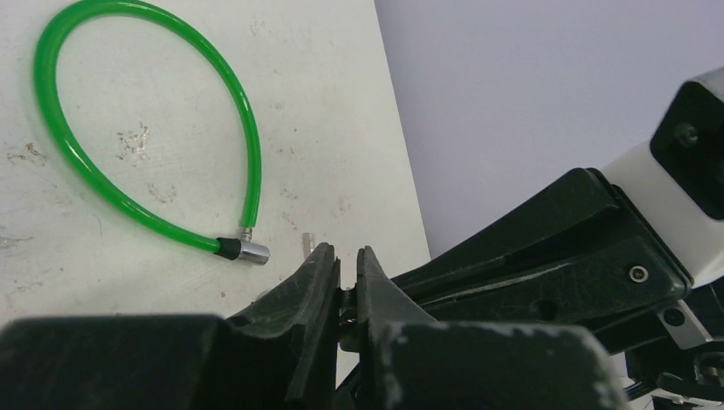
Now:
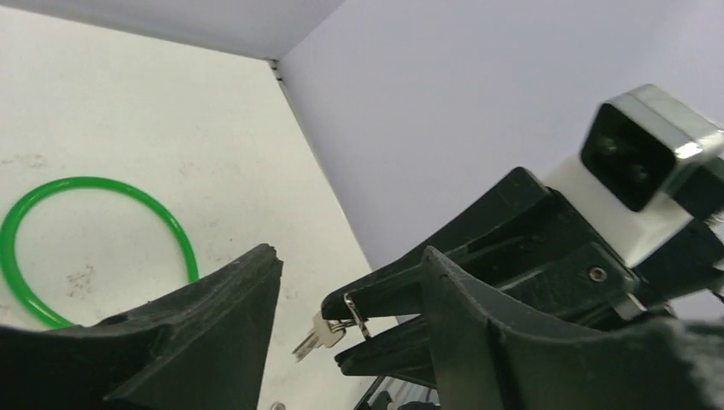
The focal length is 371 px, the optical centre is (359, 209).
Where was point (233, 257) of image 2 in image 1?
[295, 151]
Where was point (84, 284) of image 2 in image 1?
[136, 146]
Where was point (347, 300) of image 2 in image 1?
moved
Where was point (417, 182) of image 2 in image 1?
[495, 112]
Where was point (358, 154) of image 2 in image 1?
[434, 62]
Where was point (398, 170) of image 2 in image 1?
[477, 93]
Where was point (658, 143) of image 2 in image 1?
moved
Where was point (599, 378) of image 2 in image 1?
on the gripper
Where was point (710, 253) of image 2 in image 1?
moved
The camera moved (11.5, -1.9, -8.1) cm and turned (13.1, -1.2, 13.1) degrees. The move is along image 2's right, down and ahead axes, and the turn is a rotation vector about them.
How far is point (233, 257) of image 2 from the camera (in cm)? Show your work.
In image 1: (295, 151)
Lens distortion: small
Without the rotation = (295, 151) rotated by (-13.1, 1.2, -13.1) degrees = (302, 251)
Parallax in x = 302 - 233 = 69 px
Pixels from centre = 302 - 359 = -57 px
Depth = (focal length * move right - pixels from centre * move ahead) / parallax = (371 * 11.5 - (-57) * (-8.1)) / 69 = (4266.5 - 461.7) / 69 = 3804.8 / 69 = 55.1 cm
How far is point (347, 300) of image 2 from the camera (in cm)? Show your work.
In image 1: it moved, so can't triangulate
Depth by eye: about 16.9 cm
